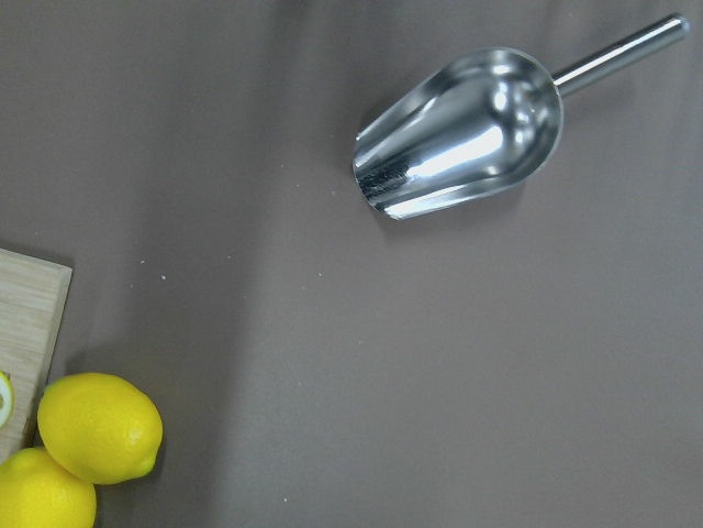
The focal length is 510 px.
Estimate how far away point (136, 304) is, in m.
0.381
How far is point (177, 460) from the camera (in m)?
0.388
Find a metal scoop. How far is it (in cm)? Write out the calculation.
Position in the image: (479, 125)
Edge pixels: (487, 50), (553, 150)
Apparent span = sqrt((553 - 487)^2 + (150 - 50)^2) = 120 px
True span: about 8.2 cm
Depth = focal length * true span / apparent span = 510 * 8.2 / 120 = 34.9 cm
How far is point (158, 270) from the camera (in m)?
0.380
